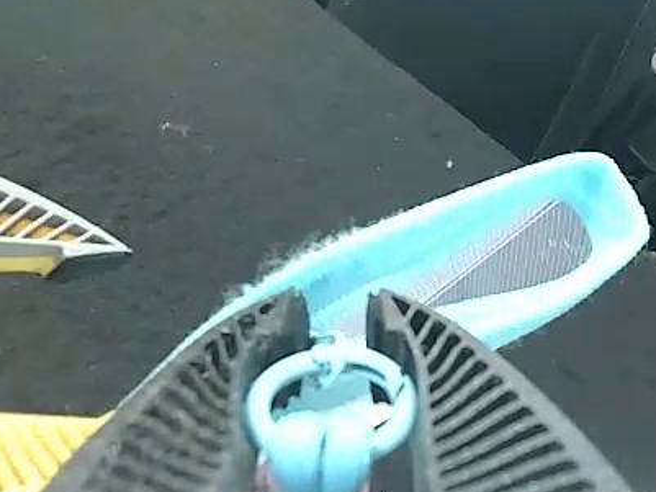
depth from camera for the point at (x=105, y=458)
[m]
0.091 meters.
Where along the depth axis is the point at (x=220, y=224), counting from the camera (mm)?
409 millimeters.
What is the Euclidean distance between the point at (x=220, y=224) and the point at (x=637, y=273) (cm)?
26.1 centimeters.
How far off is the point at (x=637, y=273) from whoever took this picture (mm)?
460 millimeters.
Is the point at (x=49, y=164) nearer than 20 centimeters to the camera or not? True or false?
False.
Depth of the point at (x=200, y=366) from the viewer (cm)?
10.9 centimeters.
